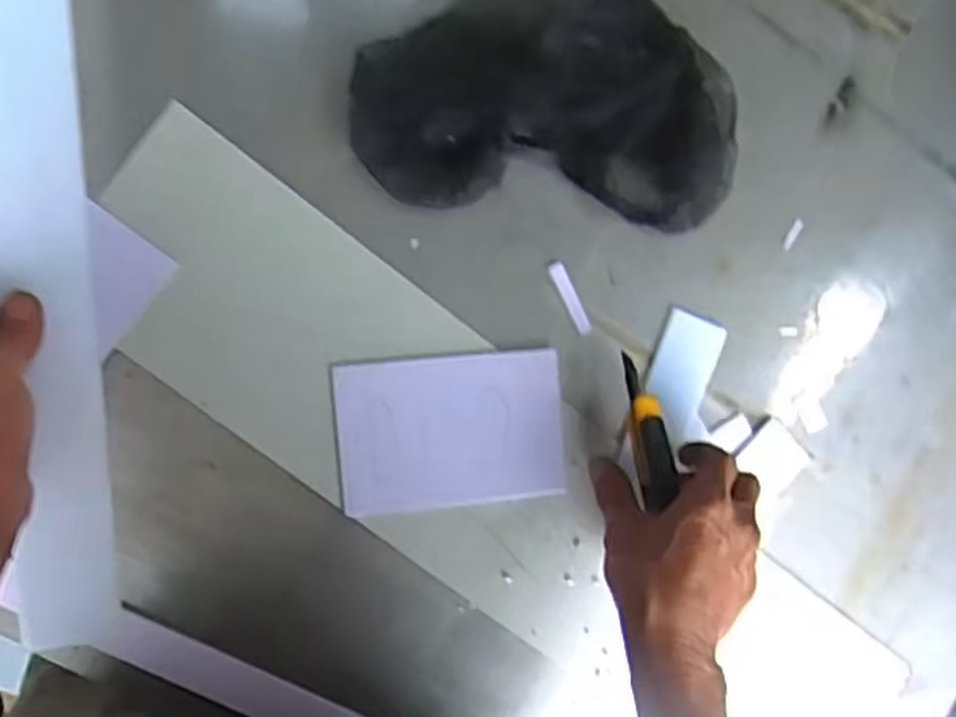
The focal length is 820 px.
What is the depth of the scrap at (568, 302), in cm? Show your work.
Endpoints: (552, 261), (587, 334)
Physical span ≈ 5.2 cm
Span in the image = √((587 - 552)² + (334 - 261)²) = 81 px
Distance from the camera = focal length · physical span / span in the image = 820 · 5.2 / 81 = 52.6 cm
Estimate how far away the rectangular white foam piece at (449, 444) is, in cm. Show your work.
Endpoints: (335, 443), (562, 422)
Physical span ≈ 14.2 cm
Span in the image = √((562 - 335)² + (443 - 422)²) = 228 px
Distance from the camera = focal length · physical span / span in the image = 820 · 14.2 / 228 = 51.1 cm
